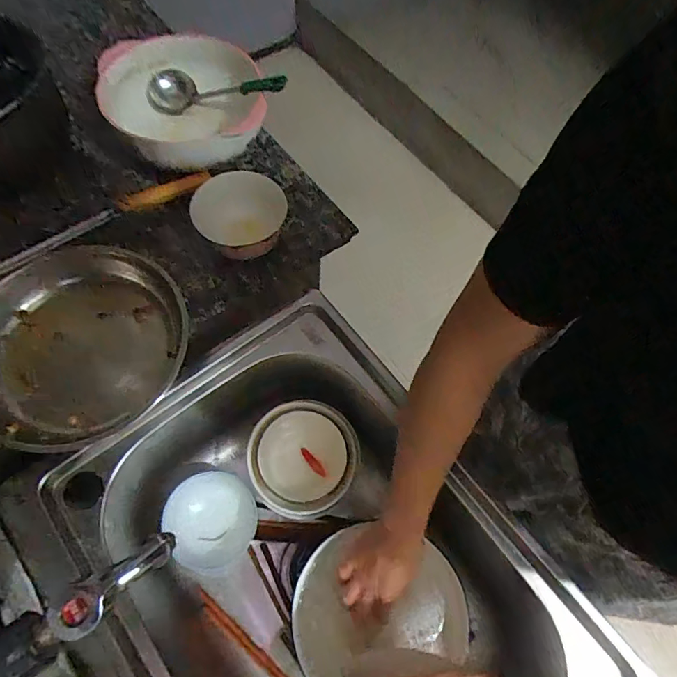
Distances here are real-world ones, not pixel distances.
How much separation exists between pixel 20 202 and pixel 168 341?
25.7 cm

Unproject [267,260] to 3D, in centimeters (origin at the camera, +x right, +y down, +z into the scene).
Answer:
(-8.6, -9.4, 56.0)

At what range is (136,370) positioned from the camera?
0.519 metres

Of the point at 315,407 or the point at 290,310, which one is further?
the point at 315,407

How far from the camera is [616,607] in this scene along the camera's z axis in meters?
0.511

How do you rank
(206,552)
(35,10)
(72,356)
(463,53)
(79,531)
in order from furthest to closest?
(463,53)
(35,10)
(206,552)
(72,356)
(79,531)

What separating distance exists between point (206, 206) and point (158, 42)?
0.256 meters

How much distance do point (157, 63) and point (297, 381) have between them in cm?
48.0

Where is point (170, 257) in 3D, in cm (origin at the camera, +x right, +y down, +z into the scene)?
(-20.0, -9.7, 55.3)

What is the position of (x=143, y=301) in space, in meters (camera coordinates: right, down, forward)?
(-0.226, -0.042, 0.536)

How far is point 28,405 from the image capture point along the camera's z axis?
1.565ft

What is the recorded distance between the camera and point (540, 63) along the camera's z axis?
4.461ft

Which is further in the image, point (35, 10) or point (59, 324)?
point (35, 10)

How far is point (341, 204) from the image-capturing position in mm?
922

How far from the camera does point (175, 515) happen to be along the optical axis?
57.4 cm

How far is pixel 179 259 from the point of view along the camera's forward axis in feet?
1.819

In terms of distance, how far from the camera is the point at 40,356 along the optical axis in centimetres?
50.4

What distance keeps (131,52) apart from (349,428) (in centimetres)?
58.7

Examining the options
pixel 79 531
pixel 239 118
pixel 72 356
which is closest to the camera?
pixel 79 531

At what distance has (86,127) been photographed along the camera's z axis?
637 mm

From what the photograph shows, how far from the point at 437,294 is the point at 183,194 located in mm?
814

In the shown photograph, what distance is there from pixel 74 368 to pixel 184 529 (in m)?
0.237

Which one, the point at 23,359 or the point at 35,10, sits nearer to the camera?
the point at 23,359
